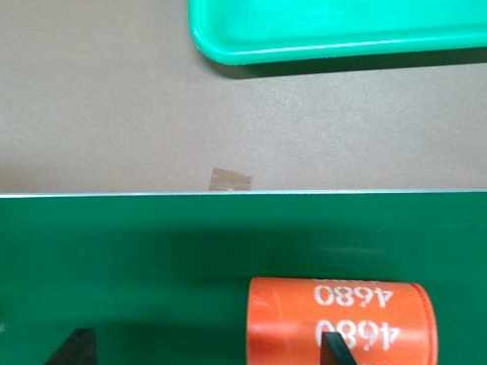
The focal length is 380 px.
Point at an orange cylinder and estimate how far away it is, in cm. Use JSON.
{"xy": [383, 319], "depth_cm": 16.5}
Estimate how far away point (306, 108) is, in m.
0.265
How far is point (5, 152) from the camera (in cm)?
29.2
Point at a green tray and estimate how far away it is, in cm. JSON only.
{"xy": [252, 12], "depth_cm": 26.3}
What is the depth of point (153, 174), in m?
0.281
